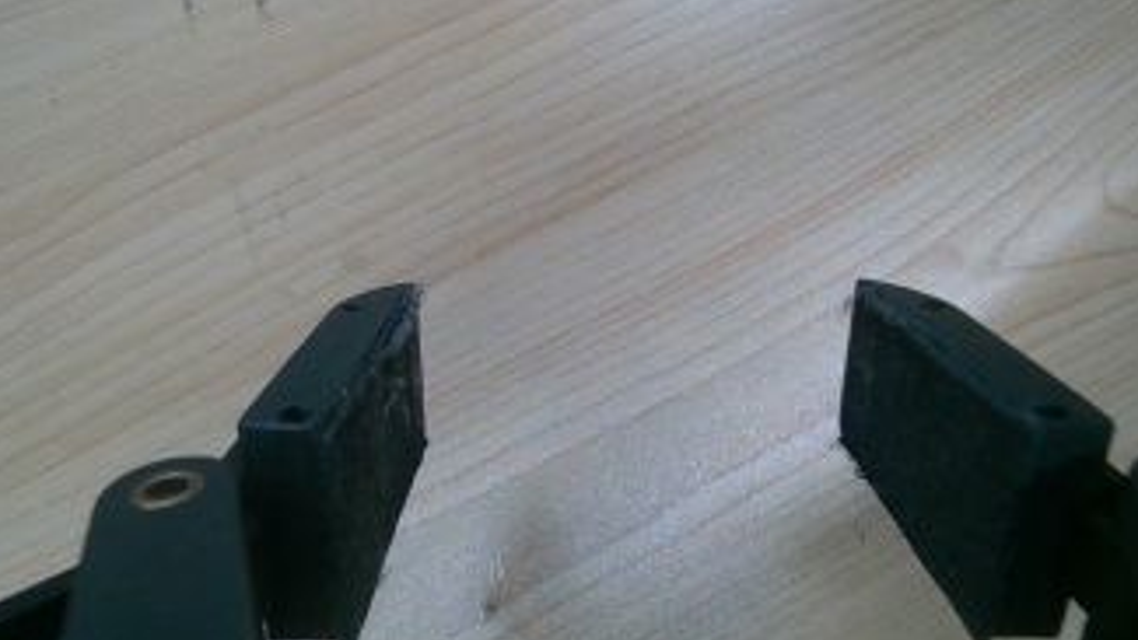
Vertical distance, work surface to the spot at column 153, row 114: 0 inches.
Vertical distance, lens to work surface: 6 inches.
